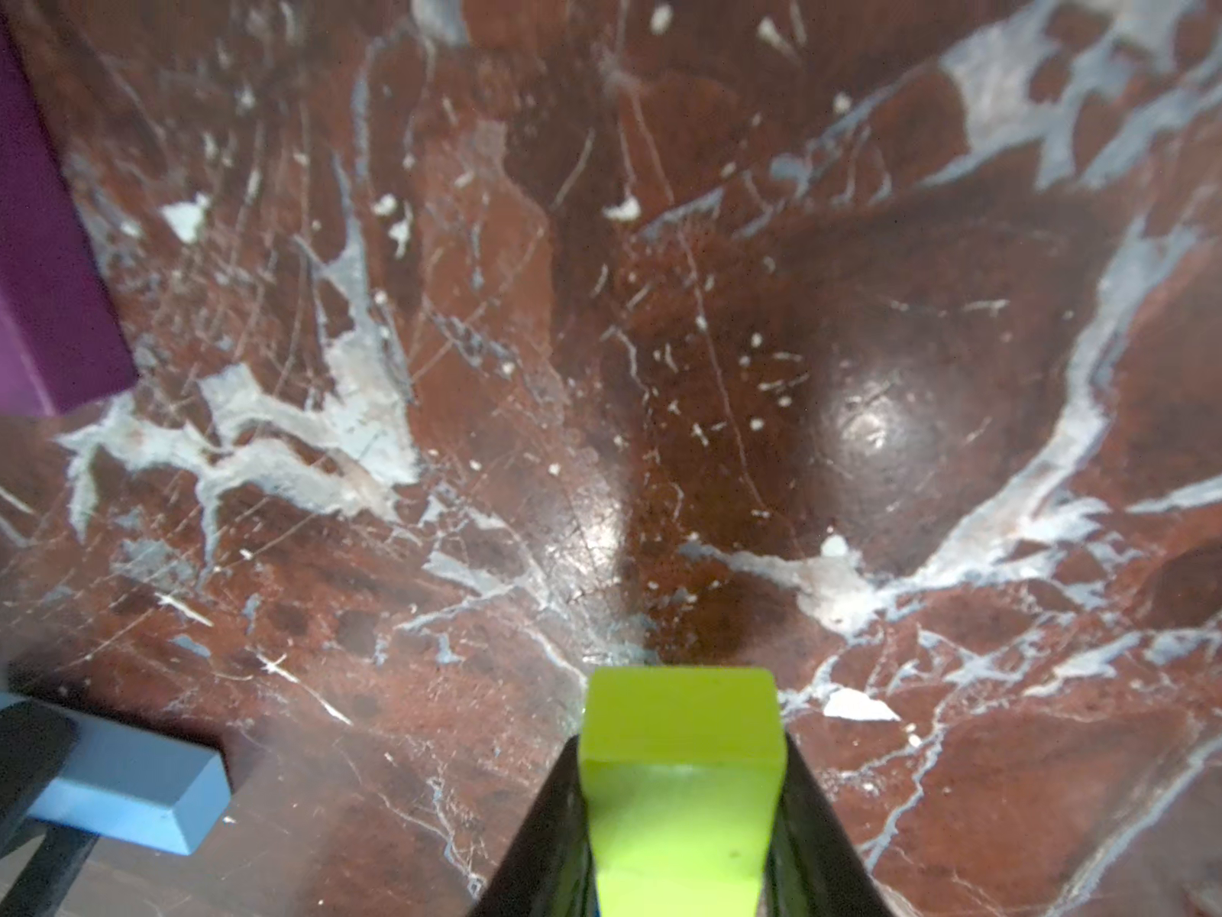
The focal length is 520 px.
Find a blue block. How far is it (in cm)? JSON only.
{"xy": [140, 788], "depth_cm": 13.1}
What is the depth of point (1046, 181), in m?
0.07
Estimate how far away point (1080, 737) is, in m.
0.12
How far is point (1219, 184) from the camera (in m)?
0.07
